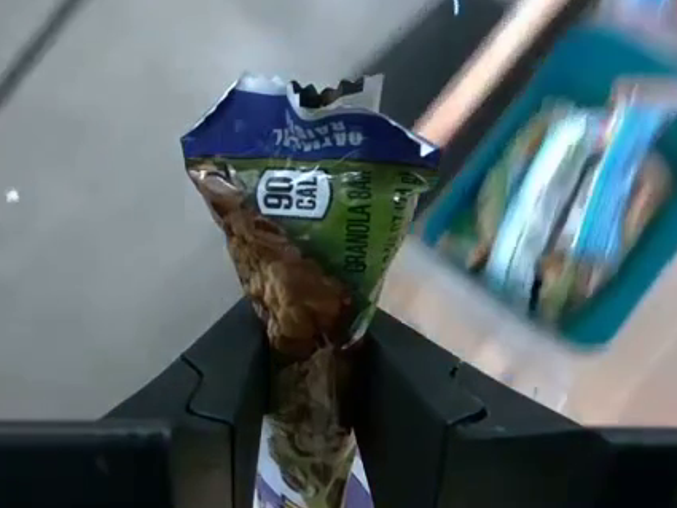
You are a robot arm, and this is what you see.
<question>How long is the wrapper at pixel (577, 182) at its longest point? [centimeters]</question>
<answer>About 17.2 centimeters.</answer>
